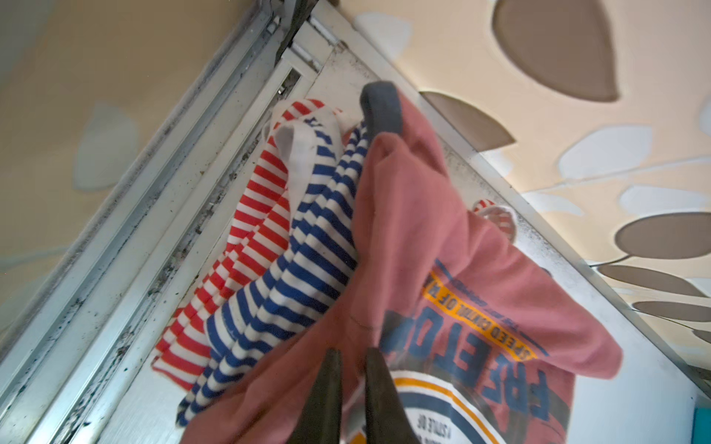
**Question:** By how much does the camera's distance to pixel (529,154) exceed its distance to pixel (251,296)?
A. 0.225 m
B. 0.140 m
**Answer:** B

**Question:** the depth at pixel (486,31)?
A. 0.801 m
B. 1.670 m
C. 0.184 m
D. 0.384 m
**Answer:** C

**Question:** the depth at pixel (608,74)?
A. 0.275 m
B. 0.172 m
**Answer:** B

